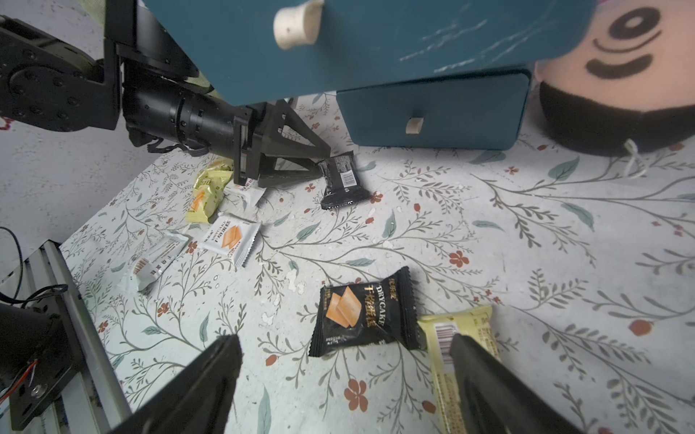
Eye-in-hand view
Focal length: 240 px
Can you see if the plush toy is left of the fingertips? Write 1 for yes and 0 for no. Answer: 0
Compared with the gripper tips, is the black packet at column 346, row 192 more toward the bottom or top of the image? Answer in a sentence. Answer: The black packet at column 346, row 192 is closer to the top edge than the gripper tips.
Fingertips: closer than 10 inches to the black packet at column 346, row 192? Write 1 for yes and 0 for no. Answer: 1
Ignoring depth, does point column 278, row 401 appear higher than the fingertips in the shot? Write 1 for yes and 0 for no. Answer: 0.
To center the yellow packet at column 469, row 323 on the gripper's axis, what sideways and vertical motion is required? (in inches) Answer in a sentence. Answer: You'd move 3.2 inches right and 1.7 inches down.
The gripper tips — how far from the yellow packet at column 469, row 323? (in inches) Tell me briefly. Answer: Estimated at 4.2 inches.
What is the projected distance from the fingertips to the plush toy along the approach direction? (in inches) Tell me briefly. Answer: About 4.8 inches.
